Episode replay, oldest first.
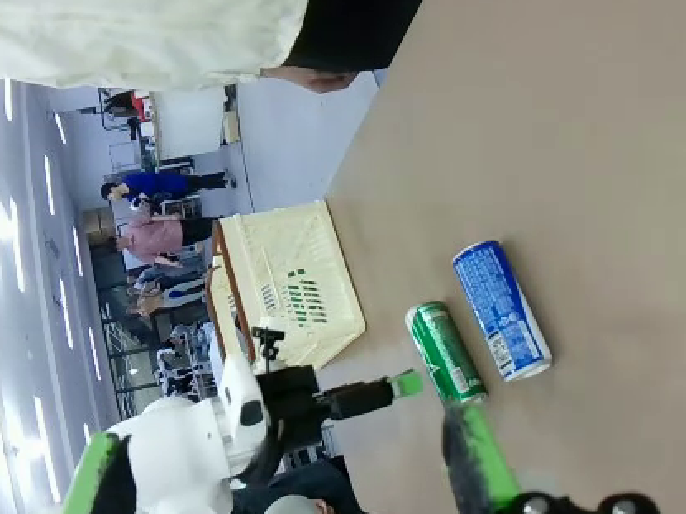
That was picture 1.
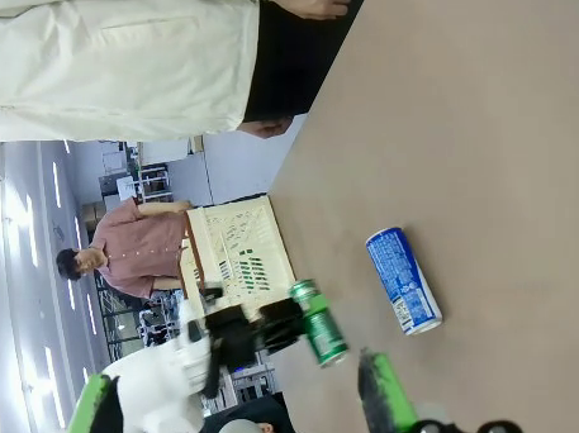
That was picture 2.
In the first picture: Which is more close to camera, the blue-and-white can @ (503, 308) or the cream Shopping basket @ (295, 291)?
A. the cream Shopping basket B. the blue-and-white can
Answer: B
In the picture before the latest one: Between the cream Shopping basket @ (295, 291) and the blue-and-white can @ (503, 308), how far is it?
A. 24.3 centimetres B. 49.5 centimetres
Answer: B
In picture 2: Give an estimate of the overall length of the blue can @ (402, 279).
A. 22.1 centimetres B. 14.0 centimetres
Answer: B
